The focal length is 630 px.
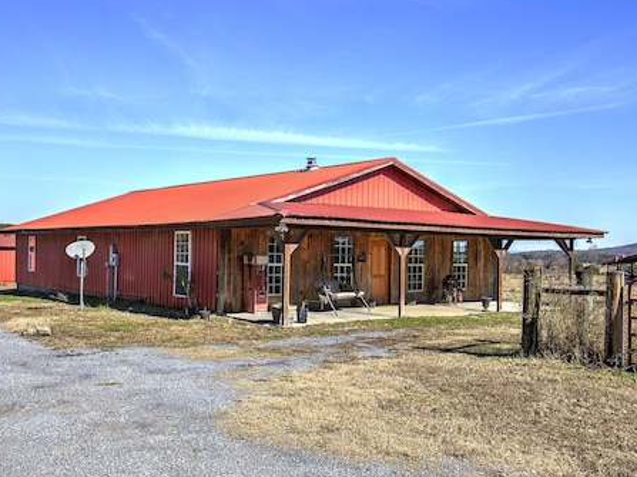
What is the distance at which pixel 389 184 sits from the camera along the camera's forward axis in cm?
1887

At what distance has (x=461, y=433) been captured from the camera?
564 centimetres

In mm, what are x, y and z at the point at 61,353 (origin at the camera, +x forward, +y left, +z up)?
(9594, 4015, -1808)

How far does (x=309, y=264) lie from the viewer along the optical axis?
16554 mm

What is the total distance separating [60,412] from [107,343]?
4.79 metres

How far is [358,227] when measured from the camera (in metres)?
14.3

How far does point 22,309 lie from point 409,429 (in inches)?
550

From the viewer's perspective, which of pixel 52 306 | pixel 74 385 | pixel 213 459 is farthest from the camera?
pixel 52 306

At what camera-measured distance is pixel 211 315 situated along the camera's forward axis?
14713 millimetres

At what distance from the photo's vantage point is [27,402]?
6.42 metres

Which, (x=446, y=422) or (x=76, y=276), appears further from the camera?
(x=76, y=276)

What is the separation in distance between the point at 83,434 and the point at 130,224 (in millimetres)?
13235

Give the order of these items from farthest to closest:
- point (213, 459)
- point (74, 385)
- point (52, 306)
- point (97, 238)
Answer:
point (97, 238) → point (52, 306) → point (74, 385) → point (213, 459)

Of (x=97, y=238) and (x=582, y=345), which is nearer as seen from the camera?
(x=582, y=345)

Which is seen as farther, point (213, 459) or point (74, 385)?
point (74, 385)

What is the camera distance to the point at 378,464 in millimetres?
4800

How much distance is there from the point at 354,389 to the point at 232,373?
1784mm

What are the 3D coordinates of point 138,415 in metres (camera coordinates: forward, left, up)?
(6.02, 1.75, -1.73)

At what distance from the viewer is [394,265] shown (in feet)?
60.7

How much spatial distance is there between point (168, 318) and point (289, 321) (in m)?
2.94

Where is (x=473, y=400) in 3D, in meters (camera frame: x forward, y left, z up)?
(6.84, -1.66, -1.75)

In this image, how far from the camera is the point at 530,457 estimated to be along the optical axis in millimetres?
5048

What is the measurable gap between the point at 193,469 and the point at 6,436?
186 centimetres
